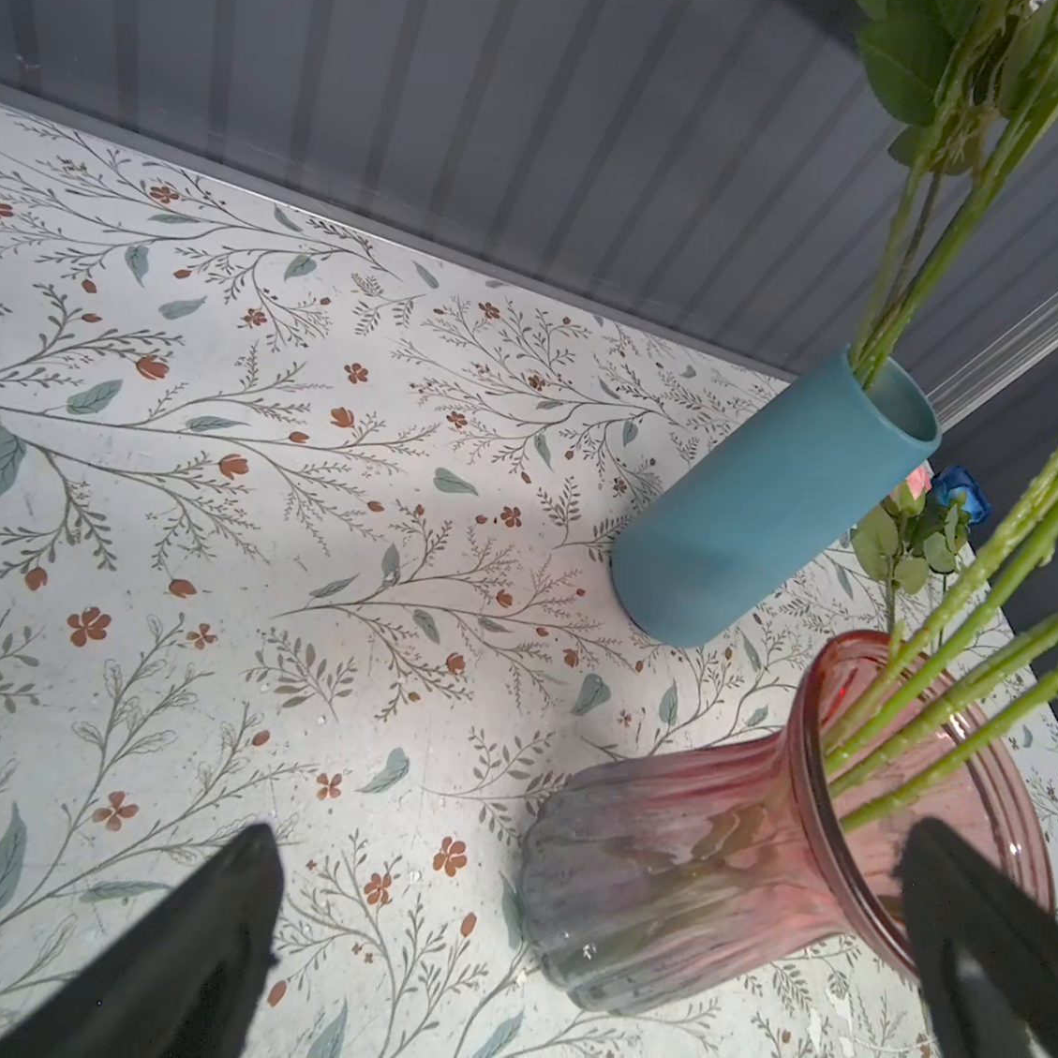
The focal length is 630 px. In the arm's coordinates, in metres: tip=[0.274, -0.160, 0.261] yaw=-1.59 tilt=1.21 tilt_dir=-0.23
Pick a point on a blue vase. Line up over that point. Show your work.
Blue vase: pixel (763, 510)
Spot straight below the gripper: (306, 979)
Error right in the picture ≈ 0.169 m
Error up in the picture ≈ 0.197 m
Picture right, in the arm's axes = (cos(yaw), sin(yaw)) = (cos(-1.59), sin(-1.59)) = (-0.019, -1.000)
Picture up, in the arm's axes = (-sin(yaw), cos(yaw)) = (1.000, -0.019)
Move = error right × picture right + error up × picture up = 0.169 × (-0.019, -1.000) + 0.197 × (1.000, -0.019) = (0.194, -0.173) m
Goal = tip + move = (0.274, -0.160) + (0.194, -0.173) = (0.468, -0.333) m
Length of the move = √(0.194² + (-0.173)²) = 0.260 m
Lined up already (within 0.02 m)? 0.260 ≥ 0.02, so no
